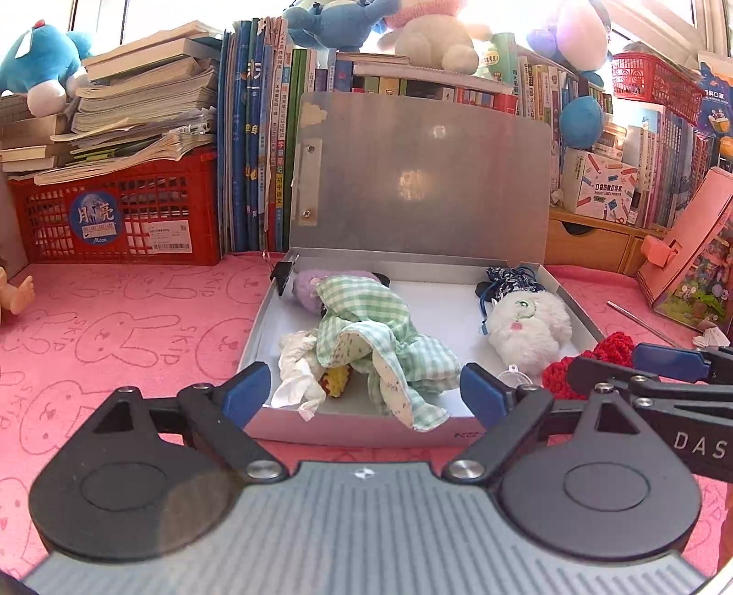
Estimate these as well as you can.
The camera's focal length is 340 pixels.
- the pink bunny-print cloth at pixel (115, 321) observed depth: 27.3 cm
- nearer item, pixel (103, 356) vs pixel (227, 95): Pixel (103, 356)
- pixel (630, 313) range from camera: 36.0 cm
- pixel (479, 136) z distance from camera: 37.0 cm
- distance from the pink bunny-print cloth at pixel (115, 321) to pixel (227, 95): 27.0 cm
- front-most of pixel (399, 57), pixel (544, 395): Pixel (544, 395)
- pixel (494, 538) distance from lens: 4.1 cm
